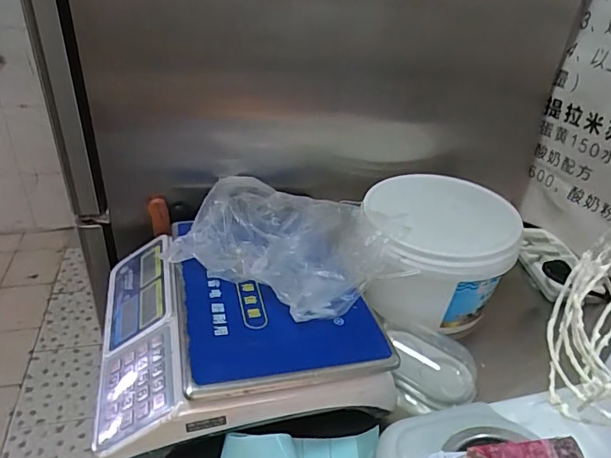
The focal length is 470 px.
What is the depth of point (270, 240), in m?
0.611
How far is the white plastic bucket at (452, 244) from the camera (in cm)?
74.2
